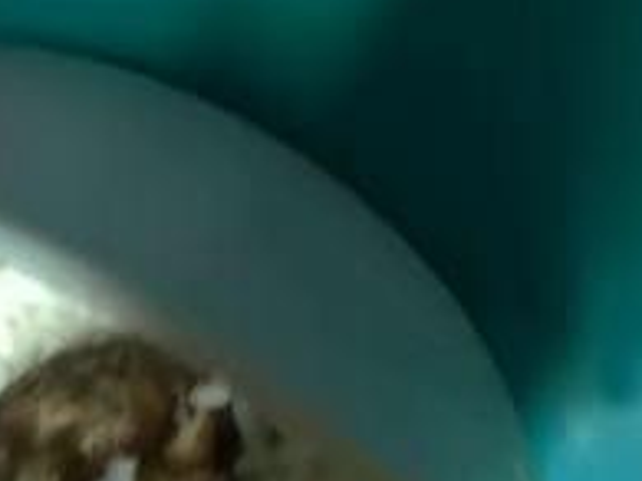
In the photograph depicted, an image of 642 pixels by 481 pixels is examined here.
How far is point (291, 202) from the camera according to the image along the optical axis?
0.10 metres

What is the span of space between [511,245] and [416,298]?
0.01 m

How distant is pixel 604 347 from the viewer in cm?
11.0

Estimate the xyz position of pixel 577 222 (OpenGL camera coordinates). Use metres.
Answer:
(0.025, 0.002, -0.104)

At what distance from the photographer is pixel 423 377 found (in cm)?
9.5

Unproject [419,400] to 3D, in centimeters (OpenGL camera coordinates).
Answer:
(0.9, -1.4, -9.2)

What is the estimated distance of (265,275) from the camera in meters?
0.09

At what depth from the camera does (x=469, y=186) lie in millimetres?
105

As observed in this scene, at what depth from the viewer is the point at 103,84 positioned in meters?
0.10

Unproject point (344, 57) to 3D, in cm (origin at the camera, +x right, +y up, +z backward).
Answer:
(0.2, 1.7, -10.2)

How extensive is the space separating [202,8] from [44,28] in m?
0.01

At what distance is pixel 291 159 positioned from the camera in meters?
0.11

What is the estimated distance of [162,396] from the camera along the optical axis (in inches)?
4.33

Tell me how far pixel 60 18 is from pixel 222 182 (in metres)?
0.02

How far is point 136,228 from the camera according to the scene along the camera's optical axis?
0.09 meters
